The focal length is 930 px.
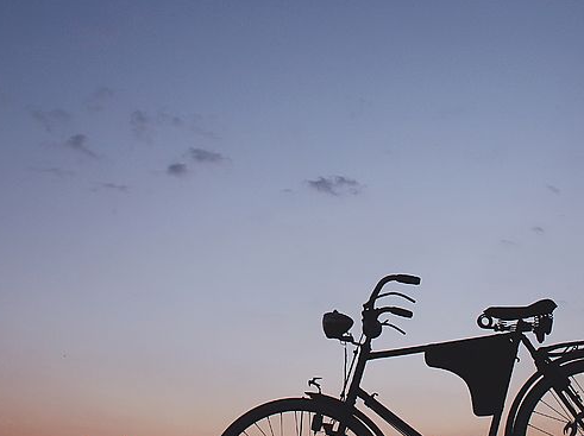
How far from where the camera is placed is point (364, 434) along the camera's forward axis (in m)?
5.76

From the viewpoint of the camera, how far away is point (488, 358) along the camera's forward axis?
5869 millimetres

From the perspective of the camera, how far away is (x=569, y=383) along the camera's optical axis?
5684mm

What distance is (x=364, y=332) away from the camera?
6.03 meters

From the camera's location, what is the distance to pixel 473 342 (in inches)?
233

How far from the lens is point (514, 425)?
18.5 feet

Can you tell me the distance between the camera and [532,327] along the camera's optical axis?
5867 mm

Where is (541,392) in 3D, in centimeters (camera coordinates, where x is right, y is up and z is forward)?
(154, -108, 568)

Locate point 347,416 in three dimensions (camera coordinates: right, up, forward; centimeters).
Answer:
(35, -125, 582)

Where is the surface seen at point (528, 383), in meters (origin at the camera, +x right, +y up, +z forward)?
(1.46, -1.02, 5.69)

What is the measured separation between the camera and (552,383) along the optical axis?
5681mm

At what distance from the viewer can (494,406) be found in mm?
5805
